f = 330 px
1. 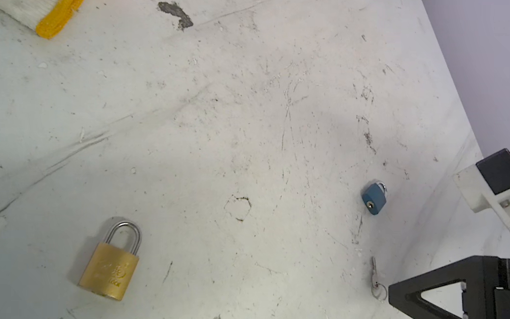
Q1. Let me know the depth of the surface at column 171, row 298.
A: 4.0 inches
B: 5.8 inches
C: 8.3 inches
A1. C

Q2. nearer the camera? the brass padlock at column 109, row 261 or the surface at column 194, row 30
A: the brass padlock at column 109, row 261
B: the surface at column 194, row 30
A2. A

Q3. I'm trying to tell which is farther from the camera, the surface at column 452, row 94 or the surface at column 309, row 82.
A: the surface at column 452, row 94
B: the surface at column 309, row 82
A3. A

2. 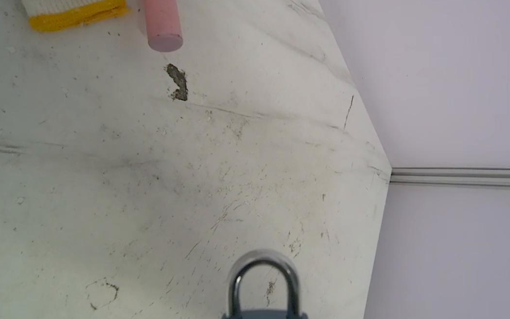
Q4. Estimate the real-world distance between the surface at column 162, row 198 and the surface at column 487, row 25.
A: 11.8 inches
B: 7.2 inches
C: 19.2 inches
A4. C

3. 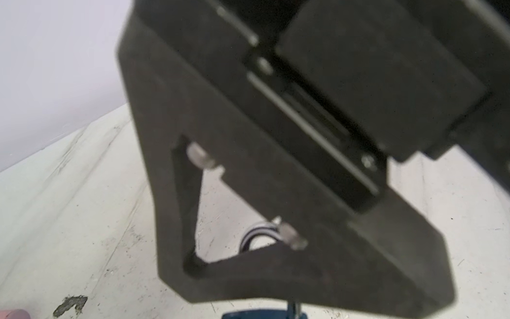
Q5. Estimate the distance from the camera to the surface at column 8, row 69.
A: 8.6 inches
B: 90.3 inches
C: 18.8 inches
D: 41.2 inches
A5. C

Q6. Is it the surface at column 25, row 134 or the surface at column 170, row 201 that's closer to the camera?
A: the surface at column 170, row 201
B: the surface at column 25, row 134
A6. A

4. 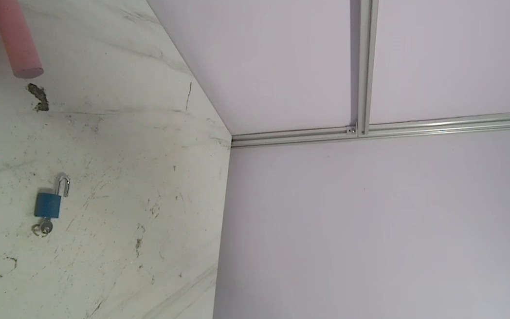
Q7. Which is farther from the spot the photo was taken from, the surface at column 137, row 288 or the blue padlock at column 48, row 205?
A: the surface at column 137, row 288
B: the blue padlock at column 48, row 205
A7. A

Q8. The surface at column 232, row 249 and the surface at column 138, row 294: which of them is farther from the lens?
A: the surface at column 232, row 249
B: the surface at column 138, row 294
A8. A

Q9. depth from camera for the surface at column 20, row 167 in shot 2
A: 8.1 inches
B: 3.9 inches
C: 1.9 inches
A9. A

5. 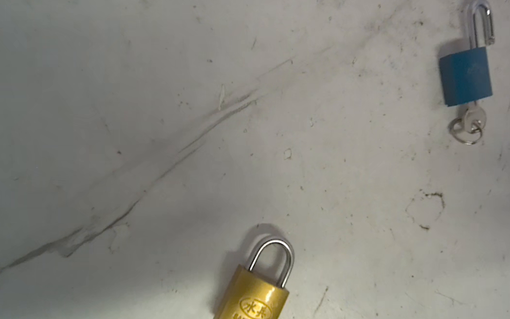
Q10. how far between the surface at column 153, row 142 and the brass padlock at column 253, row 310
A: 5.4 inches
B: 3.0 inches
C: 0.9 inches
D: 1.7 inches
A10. B

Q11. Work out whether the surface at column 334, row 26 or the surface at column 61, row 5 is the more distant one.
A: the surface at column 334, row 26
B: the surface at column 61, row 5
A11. A

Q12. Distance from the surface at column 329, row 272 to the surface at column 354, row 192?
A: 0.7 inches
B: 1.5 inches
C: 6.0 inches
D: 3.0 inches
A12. B

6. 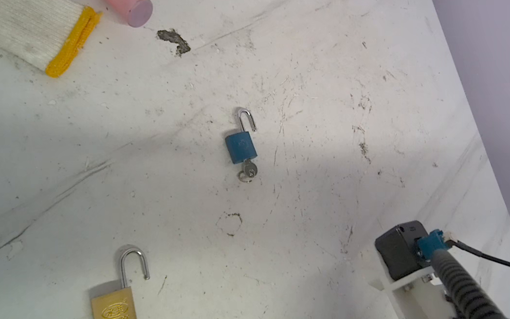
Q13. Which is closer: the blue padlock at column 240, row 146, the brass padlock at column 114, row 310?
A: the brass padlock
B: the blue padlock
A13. A

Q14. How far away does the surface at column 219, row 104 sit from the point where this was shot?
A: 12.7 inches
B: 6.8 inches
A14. A

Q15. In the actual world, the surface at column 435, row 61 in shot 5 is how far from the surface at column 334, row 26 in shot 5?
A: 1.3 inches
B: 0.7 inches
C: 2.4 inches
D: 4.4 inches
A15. C

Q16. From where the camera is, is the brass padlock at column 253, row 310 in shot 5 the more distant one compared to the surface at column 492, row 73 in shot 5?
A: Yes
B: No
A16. B

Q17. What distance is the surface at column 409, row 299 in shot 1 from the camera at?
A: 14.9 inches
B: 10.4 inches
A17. B

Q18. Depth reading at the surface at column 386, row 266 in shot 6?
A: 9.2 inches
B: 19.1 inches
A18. A

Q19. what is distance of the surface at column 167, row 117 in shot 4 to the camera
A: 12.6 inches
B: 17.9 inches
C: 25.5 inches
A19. C

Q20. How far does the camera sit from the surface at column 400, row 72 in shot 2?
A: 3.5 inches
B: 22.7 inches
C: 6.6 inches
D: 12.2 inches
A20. B

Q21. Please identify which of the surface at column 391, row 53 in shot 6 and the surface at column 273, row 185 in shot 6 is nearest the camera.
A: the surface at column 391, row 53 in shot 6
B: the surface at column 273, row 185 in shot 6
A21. B

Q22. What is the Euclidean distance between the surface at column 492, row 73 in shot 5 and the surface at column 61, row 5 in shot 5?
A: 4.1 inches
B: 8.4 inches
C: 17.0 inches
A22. B

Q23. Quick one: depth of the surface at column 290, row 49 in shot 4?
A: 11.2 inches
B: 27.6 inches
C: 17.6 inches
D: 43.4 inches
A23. B

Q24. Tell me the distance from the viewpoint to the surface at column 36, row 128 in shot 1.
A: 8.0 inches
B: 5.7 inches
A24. A

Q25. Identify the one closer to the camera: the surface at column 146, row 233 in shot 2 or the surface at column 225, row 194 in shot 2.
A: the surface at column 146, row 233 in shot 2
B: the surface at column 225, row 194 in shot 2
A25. A

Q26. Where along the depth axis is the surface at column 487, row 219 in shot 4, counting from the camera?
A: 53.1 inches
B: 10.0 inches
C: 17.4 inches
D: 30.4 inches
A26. D

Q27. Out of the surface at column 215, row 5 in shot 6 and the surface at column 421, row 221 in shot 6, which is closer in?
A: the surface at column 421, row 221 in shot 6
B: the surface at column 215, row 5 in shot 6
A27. B

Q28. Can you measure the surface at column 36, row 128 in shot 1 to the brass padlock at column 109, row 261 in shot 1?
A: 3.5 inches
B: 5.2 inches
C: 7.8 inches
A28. A

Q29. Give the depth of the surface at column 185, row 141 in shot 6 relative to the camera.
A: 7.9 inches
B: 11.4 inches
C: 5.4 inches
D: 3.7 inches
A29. B

